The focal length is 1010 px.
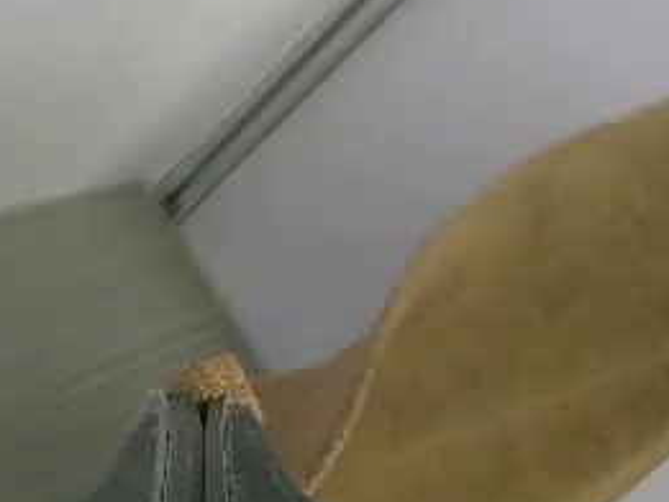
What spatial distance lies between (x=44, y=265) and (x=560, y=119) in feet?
1.23

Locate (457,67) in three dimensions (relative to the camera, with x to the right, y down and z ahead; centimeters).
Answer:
(8.6, -13.1, 74.4)

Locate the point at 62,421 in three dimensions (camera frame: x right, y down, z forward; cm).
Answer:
(-18.0, 11.3, 64.9)

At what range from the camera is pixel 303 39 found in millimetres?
776

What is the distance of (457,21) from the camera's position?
73.7 centimetres

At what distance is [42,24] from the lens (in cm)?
53.4

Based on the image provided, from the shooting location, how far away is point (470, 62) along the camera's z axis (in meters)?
0.74

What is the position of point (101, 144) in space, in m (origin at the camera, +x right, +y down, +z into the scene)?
(-0.170, -0.077, 0.723)

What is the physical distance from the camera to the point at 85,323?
709mm

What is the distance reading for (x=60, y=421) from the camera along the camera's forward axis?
647mm

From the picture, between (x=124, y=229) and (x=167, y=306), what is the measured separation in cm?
7.2

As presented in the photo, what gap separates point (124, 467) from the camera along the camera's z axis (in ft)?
0.35

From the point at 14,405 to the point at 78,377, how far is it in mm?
59

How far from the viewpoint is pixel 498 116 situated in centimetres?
73.5

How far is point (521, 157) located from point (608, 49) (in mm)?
93

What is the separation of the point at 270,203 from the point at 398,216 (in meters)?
0.12

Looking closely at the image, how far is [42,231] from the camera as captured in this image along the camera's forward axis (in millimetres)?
730
